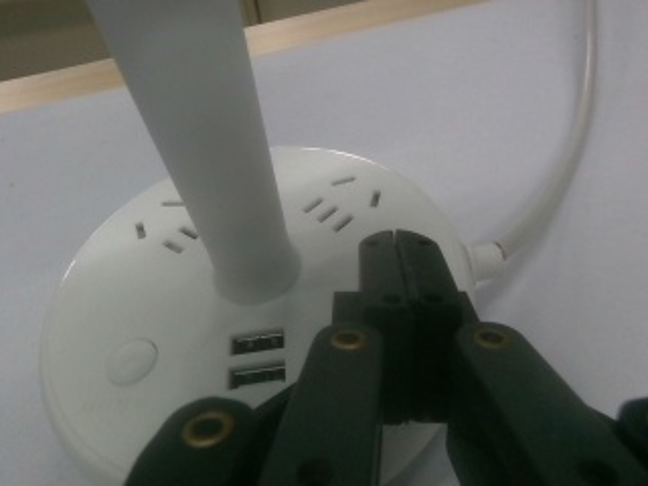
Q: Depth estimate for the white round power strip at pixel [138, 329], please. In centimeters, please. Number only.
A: 11.0
